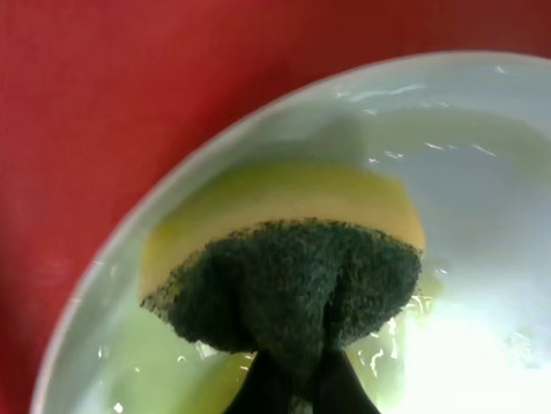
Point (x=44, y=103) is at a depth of 3 inches.
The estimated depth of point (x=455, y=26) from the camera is 3 inches.
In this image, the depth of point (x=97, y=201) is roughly 3 inches.
